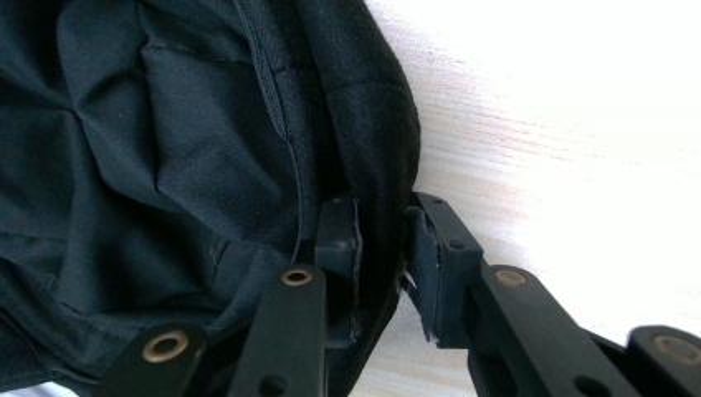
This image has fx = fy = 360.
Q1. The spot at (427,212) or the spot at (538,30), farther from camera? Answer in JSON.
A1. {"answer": "spot at (538,30)"}

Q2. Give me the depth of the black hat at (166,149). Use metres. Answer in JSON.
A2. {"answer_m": 0.132}

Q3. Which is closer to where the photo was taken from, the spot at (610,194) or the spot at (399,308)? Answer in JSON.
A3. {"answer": "spot at (610,194)"}

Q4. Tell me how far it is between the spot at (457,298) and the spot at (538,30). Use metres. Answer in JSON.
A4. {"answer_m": 0.095}

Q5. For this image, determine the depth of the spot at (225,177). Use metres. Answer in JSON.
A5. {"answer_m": 0.124}

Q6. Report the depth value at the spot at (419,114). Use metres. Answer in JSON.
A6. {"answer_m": 0.134}

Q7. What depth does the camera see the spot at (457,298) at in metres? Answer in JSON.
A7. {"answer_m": 0.076}

